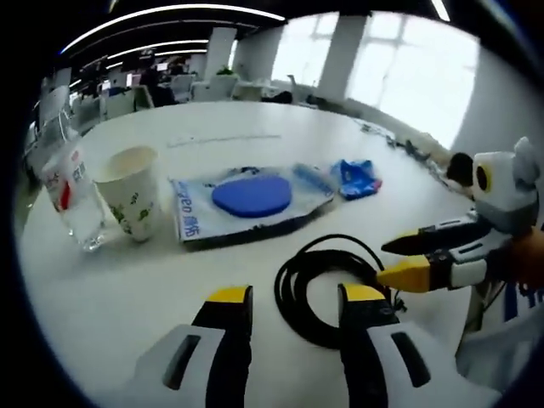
closer: the white table located at x=256, y=127 or the blue disc located at x=252, y=196:
The blue disc.
closer: pixel x=228, y=99 or pixel x=381, y=133:
Pixel x=381, y=133.
closer: pixel x=213, y=112 or pixel x=375, y=198:
Pixel x=375, y=198.
closer: pixel x=415, y=201 or pixel x=366, y=155:
Pixel x=415, y=201.
camera-to-pixel x=343, y=78 distance:
212.1 cm.
